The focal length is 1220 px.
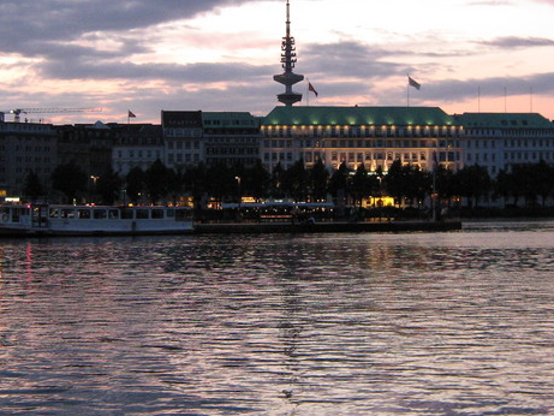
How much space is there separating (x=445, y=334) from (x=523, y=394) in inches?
460

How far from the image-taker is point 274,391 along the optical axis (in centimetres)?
2689

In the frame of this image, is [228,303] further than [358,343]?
Yes

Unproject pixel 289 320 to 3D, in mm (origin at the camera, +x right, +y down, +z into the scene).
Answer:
(415, 3940, 43087)

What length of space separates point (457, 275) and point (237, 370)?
1610 inches

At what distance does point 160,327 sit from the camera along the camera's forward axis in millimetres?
40352

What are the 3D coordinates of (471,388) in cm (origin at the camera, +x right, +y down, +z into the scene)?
(428, 398, 2720)

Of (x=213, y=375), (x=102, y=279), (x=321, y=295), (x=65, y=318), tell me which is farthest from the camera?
(x=102, y=279)

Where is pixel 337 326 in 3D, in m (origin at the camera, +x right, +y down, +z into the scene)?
(1.99, 3.93, 40.87)

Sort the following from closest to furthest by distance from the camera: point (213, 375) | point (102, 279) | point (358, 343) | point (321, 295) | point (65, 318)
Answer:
point (213, 375) → point (358, 343) → point (65, 318) → point (321, 295) → point (102, 279)

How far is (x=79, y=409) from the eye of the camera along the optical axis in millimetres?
24648

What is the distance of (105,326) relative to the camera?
134 ft

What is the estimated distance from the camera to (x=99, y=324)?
137ft

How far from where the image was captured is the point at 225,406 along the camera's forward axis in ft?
81.7

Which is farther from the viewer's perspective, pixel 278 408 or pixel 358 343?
pixel 358 343

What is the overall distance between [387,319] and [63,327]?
11307 mm

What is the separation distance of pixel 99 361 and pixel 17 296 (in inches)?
1008

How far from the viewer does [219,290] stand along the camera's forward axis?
5874cm

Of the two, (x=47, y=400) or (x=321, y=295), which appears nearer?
(x=47, y=400)

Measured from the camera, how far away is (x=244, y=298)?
53.2 metres

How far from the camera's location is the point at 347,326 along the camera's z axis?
4085 cm

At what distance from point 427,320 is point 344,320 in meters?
2.87

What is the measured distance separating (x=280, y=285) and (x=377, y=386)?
3470cm
